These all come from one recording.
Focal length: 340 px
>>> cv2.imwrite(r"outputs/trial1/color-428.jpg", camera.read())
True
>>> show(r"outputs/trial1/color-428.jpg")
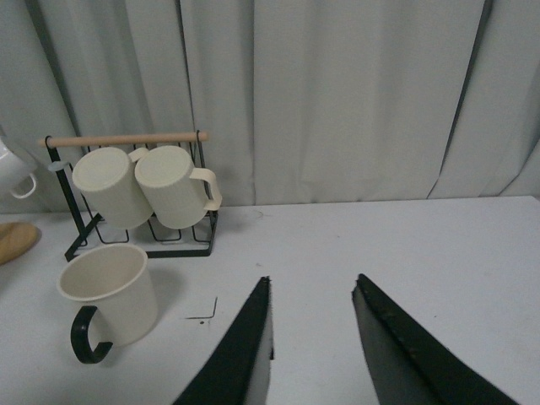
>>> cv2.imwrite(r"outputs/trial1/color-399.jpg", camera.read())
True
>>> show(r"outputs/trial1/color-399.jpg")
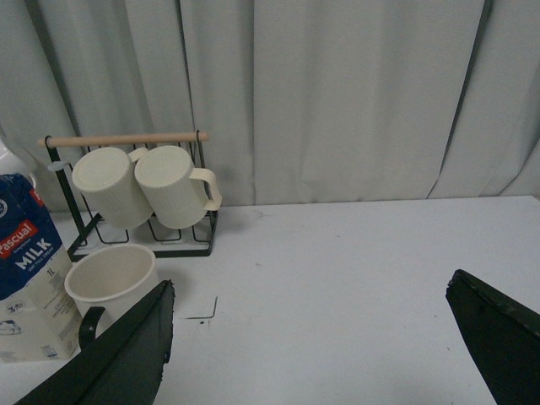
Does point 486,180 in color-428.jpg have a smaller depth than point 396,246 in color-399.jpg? No.
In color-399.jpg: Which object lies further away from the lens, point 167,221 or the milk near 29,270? Point 167,221.
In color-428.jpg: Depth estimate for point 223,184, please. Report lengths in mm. 611 millimetres.
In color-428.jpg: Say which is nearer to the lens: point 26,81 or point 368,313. Point 368,313.
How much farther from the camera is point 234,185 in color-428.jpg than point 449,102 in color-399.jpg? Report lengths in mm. 91 millimetres.
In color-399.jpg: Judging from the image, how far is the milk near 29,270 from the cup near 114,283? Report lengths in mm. 113 millimetres.
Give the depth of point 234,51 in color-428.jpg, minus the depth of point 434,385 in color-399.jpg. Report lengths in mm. 136 millimetres.
